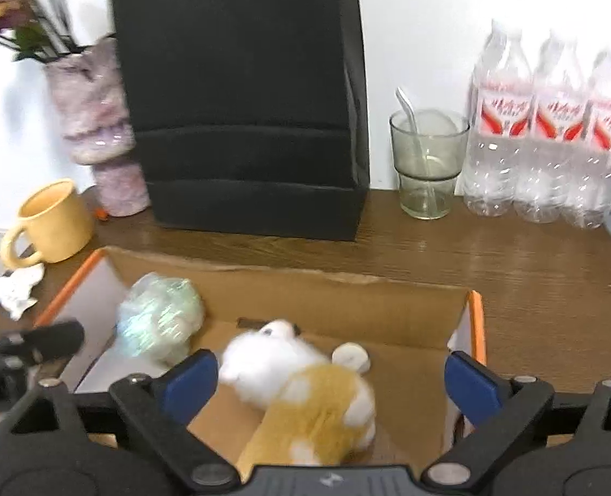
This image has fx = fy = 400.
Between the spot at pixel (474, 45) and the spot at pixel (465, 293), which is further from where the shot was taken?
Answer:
the spot at pixel (474, 45)
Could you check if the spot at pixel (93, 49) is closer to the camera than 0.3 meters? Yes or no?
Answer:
no
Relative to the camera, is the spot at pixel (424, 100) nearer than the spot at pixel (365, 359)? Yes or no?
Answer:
no
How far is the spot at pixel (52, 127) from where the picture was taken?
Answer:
around 0.624 meters
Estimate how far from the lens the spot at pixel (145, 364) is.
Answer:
around 0.278 meters
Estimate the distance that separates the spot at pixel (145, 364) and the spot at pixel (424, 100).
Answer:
around 0.390 meters
